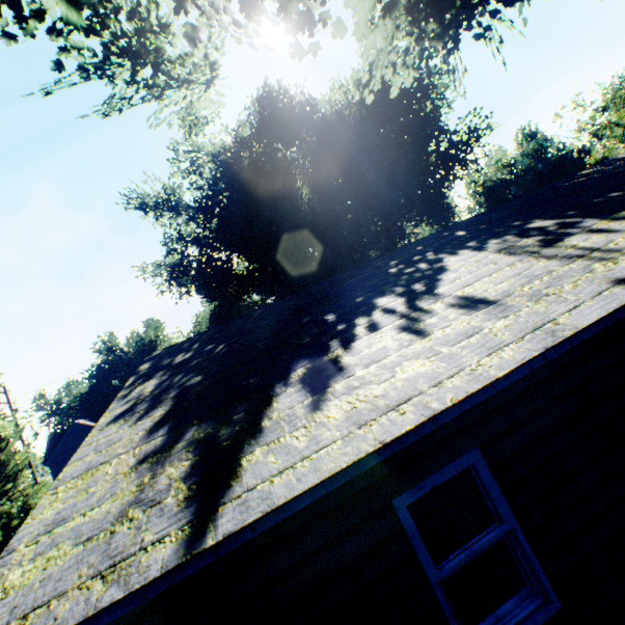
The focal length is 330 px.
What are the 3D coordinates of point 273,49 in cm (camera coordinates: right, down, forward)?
(-112, -753, 945)

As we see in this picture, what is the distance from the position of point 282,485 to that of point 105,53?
10888 mm

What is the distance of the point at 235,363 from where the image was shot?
14.8 feet

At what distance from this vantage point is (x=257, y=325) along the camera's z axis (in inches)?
253

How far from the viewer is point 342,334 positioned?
4017 millimetres

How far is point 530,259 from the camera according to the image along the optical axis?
4.15m

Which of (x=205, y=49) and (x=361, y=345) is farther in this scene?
(x=205, y=49)

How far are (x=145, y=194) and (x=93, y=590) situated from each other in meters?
28.4

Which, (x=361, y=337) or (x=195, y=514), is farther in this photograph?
(x=361, y=337)

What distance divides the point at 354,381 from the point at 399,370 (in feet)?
1.22

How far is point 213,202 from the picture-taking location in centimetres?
2318

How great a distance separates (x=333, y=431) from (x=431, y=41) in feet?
33.4

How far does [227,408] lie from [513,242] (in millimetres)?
4906

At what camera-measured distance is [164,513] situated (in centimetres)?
201

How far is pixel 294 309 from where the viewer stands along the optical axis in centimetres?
658

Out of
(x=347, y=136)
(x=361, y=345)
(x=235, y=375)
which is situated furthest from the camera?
(x=347, y=136)

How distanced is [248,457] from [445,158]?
72.6 feet

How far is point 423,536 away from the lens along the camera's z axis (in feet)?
21.6

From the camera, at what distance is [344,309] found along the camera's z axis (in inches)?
202

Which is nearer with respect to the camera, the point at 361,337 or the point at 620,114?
the point at 361,337

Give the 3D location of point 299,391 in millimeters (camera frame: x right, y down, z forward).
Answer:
(-118, 705, 2942)

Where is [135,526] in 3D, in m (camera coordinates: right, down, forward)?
(-1.07, 1.29, 1.99)

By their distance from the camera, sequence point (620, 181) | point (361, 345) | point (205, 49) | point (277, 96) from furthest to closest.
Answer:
point (277, 96) → point (205, 49) → point (620, 181) → point (361, 345)
